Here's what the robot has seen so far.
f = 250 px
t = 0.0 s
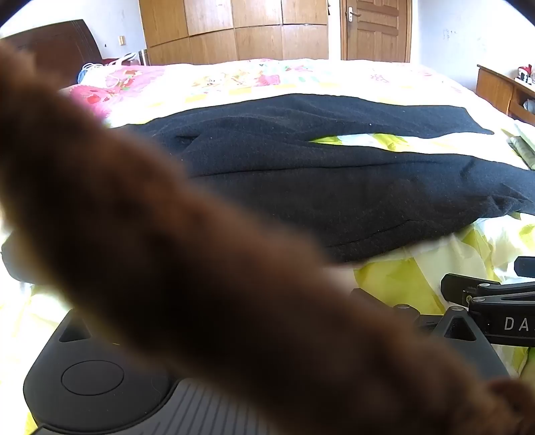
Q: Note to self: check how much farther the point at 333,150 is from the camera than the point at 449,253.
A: 11.3 centimeters
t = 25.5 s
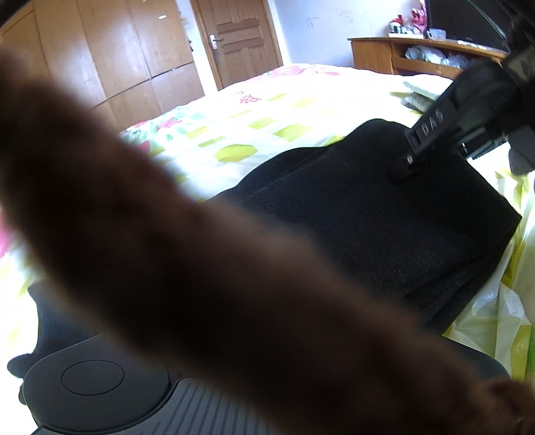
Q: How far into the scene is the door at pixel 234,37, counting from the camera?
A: 230.2 centimeters
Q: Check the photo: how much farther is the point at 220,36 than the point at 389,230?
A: 208.3 centimeters
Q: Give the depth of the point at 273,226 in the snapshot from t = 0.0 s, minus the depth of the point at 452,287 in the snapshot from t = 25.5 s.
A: 8.7 centimeters
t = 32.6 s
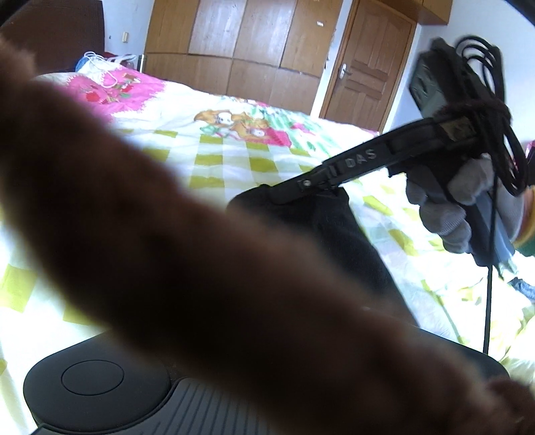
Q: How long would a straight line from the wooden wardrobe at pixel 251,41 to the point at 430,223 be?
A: 237.6 centimeters
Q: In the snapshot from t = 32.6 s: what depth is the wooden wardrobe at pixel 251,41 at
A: 178.1 centimeters
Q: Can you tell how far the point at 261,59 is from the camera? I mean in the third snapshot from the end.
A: 103.5 centimeters
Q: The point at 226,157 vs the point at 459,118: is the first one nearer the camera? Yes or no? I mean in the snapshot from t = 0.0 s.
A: yes
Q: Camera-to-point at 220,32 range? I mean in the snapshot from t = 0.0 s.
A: 171.5 centimeters
